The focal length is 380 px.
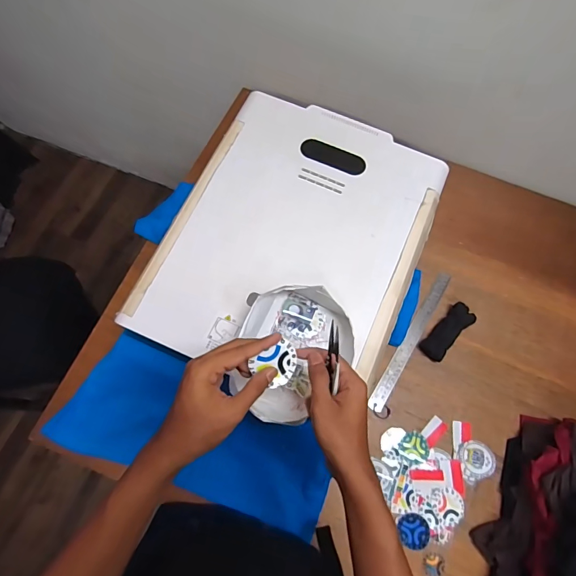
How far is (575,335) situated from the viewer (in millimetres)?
786

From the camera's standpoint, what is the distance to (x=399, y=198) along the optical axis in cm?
66.6

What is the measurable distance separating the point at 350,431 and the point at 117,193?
5.689 ft

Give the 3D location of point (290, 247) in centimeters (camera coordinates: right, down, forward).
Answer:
(0.4, -6.8, 63.4)

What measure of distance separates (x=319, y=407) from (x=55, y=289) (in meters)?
1.043

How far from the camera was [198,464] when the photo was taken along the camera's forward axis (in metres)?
0.669

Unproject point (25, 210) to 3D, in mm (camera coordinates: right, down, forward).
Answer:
(-1195, -355, 1732)

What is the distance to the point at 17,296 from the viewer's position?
108.6cm

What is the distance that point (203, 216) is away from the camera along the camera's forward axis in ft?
2.105

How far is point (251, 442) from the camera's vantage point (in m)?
0.689

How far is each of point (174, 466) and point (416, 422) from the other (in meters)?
0.502

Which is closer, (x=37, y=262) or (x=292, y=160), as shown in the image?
(x=292, y=160)

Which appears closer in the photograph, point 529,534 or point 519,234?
point 529,534

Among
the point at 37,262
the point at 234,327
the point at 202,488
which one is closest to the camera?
the point at 234,327

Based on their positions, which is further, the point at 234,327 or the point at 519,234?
the point at 519,234

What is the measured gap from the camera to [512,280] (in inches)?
31.52

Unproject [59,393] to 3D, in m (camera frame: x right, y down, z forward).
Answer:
(-0.421, 0.194, 0.699)

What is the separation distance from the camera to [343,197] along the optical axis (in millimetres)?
663

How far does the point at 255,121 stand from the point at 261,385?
1.671ft

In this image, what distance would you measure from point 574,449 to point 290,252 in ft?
1.830

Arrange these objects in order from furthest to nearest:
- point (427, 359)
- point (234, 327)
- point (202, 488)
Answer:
point (427, 359) → point (202, 488) → point (234, 327)

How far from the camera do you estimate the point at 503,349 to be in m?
0.772

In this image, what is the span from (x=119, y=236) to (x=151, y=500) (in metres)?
1.589
